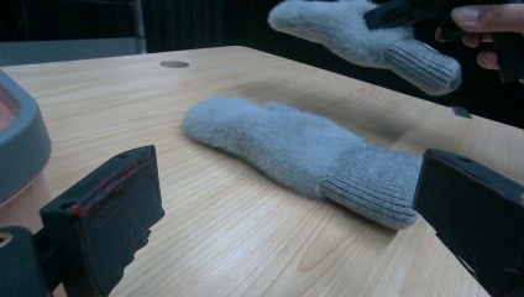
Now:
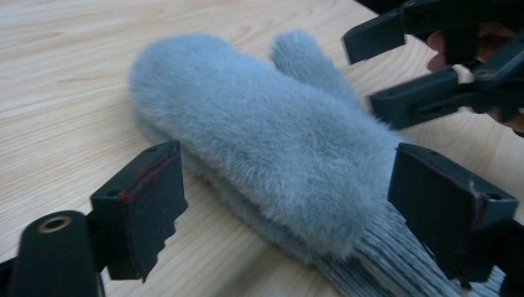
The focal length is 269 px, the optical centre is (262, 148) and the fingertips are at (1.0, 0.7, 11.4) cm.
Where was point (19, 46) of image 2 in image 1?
[100, 105]
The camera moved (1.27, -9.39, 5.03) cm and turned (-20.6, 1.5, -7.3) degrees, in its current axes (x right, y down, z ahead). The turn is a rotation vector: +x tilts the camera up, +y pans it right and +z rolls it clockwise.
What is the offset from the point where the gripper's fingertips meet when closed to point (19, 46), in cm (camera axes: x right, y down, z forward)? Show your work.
In image 1: (100, 105)
Lens distortion: small
With the camera's turn undone = (100, 105) rotated by (20.6, -1.5, 7.3) degrees = (79, -33)
Shift in y = -33 - 46 = -79 px
Pixels from centre = -33 - 148 = -181 px
Depth = (focal length · move down - pixels from centre · move ahead) / shift = (269 · (-9.39) - (-181) · 5.03) / (-79) = (-2525.91 - (-910.43)) / (-79) = -1615.48 / (-79) = 20.4 cm
Right of the camera ≈ -18.6 cm
Down from the camera ≈ -7.9 cm
Offset = (right, down, depth) - fingertips = (-18.6, -7.9, 20.4) - (1.0, 0.7, 11.4) = (-19.6, -8.6, 9.0) cm
If I closed now, would that point be between the fingertips? no
